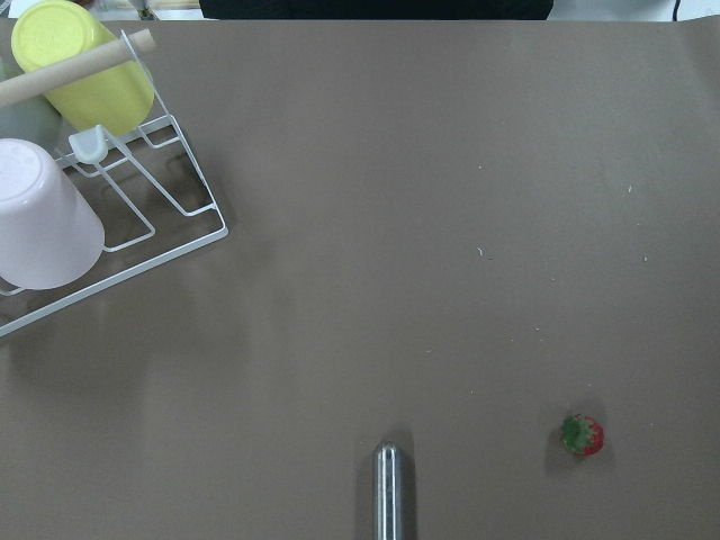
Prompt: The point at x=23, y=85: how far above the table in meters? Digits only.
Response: 0.173

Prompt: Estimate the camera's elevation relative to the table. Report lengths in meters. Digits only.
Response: 0.446

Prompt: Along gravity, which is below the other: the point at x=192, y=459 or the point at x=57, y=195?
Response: point at x=192, y=459

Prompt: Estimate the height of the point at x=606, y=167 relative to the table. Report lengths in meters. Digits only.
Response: 0.000

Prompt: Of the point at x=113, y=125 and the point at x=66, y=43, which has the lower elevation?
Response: point at x=113, y=125

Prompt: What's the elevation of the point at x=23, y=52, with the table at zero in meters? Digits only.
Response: 0.159

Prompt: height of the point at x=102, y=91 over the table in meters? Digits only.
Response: 0.124

